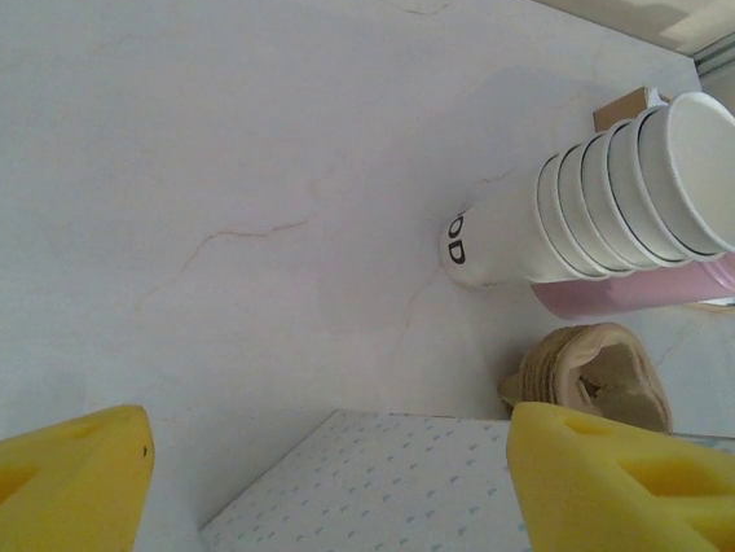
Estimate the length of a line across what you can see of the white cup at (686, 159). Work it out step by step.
Actual span ≈ 7.9 cm
Edge pixels: (686, 95), (686, 245)
Apparent span = 245 − 95 = 150 px
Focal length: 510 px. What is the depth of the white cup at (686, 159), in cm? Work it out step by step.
Depth = focal length × actual span ÷ apparent span = 510 × 7.9 ÷ 150 = 26.9 cm
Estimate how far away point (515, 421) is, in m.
0.09
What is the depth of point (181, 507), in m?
0.28
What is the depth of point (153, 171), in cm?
32.1
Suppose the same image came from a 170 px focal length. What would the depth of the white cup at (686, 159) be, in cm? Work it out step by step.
Depth = focal length × actual span ÷ apparent span = 170 × 7.9 ÷ 150 = 9.0 cm
